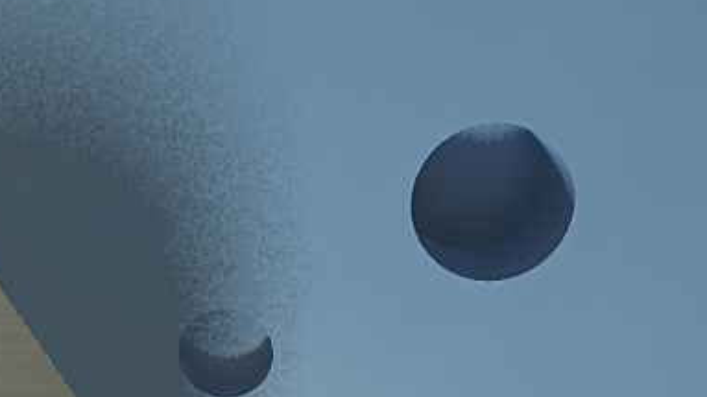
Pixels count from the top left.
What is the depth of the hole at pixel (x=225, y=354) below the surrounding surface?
4 millimeters
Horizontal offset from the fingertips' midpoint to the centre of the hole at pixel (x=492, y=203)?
21 millimeters
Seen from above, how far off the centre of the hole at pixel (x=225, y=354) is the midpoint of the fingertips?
25 millimeters
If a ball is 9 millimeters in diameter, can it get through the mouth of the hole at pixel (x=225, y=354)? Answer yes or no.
yes
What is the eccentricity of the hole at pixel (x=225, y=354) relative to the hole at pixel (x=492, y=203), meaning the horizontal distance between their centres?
46 millimeters
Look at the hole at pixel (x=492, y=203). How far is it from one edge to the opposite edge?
24 millimeters
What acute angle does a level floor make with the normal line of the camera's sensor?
75°
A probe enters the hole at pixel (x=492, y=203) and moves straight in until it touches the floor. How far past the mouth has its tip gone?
16 millimeters
